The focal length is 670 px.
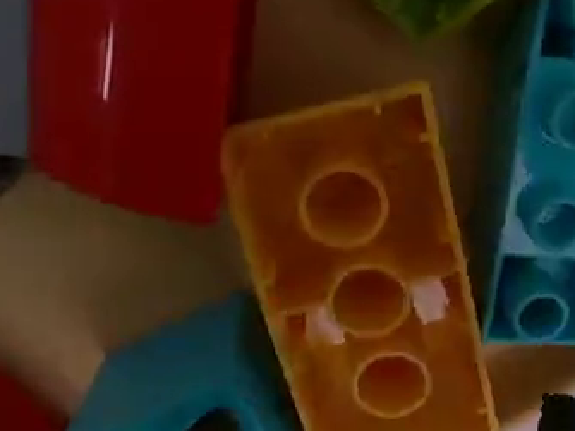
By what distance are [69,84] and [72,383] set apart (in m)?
0.066

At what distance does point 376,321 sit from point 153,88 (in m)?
0.047

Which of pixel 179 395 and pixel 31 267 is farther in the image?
pixel 31 267

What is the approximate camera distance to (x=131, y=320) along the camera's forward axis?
132 mm

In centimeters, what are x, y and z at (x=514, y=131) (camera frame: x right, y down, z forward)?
(3.4, -1.3, 9.8)

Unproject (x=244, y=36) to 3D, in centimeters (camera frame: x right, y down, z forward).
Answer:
(-0.6, -2.6, 10.0)

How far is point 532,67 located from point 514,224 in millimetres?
24

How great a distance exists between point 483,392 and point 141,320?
0.065 m

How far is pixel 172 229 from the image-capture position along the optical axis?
125mm

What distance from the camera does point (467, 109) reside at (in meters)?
0.114

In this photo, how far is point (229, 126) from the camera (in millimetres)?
94

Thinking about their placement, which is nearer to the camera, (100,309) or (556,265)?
(556,265)

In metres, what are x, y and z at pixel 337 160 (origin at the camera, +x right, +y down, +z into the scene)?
(0.007, -0.008, 0.096)

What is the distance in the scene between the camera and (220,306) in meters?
0.128

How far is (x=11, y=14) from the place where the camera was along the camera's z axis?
9.7 cm

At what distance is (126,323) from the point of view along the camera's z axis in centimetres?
13.3

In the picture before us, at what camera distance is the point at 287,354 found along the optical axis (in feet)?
0.345

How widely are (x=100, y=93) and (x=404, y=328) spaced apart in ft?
0.185

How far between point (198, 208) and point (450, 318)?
1.67 inches

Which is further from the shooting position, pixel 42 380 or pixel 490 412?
pixel 42 380

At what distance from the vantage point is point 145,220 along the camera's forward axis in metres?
0.125
